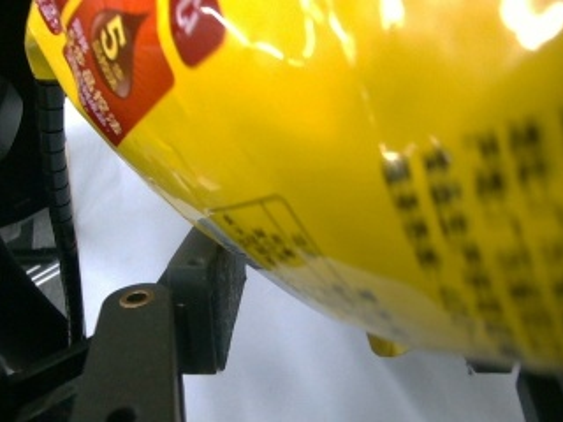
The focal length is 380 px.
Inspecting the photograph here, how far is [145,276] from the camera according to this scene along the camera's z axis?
18.7 cm

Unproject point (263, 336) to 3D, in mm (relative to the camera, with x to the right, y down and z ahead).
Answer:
(-7, 49, 151)

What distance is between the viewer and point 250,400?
0.453 feet

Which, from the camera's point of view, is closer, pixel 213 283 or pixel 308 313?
pixel 213 283

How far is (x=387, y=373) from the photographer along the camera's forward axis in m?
0.128

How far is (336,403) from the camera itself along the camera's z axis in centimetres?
12.8

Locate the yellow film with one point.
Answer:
(370, 148)

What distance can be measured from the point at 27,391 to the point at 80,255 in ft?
0.514

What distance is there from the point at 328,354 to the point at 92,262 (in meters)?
0.135

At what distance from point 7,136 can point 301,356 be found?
180mm

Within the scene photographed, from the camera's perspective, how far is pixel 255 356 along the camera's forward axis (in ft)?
0.482

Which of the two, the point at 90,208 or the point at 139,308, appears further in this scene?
the point at 90,208

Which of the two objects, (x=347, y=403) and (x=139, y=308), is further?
(x=347, y=403)

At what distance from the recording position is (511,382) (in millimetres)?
115

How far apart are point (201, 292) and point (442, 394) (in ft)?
0.294

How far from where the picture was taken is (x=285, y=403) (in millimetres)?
134

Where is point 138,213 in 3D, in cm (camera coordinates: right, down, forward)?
(-7.8, 0.1, 21.5)

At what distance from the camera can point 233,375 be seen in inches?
5.74
